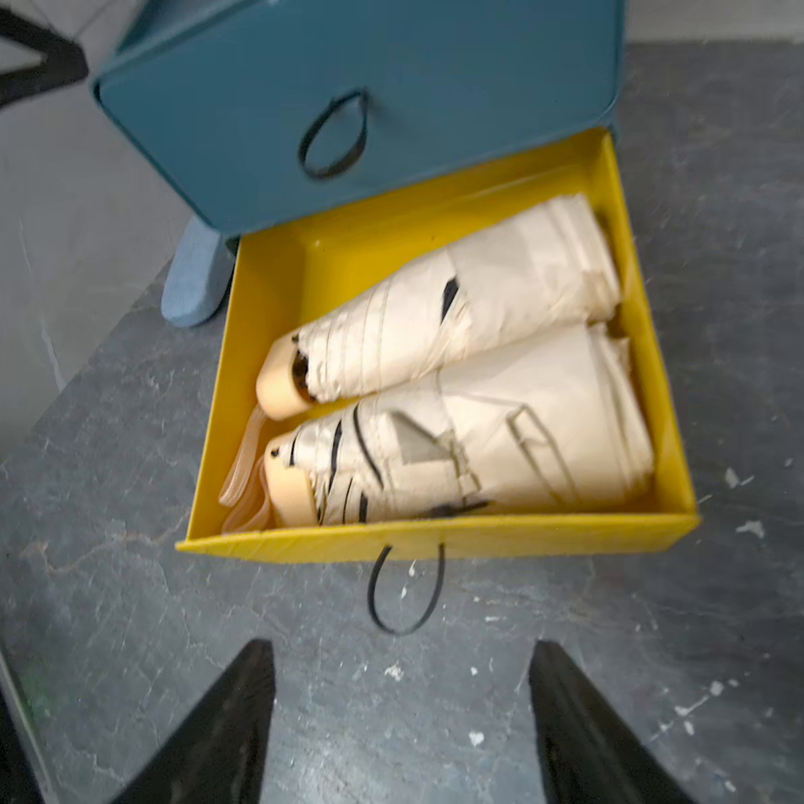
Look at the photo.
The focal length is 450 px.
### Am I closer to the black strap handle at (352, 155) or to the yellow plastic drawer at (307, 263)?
the black strap handle

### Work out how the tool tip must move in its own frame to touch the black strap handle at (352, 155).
left 0.026 m, up 0.090 m and forward 0.125 m

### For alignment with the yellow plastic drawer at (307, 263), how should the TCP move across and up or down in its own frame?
left 0.071 m and up 0.033 m

